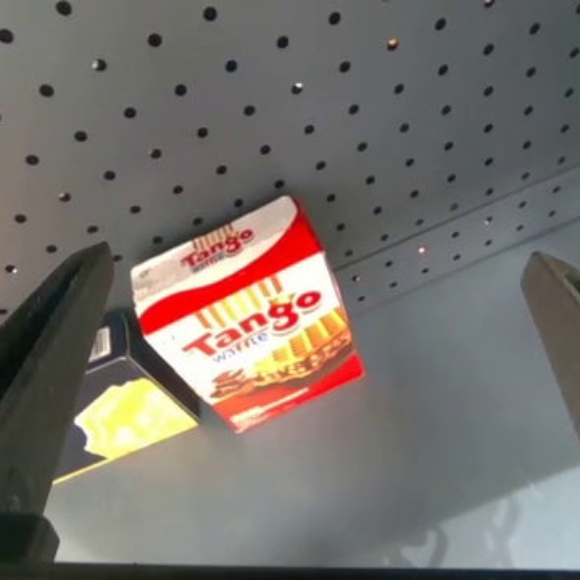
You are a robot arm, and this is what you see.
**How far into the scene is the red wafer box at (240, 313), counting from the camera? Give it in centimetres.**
27.2 cm

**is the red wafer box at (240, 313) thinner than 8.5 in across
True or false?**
True

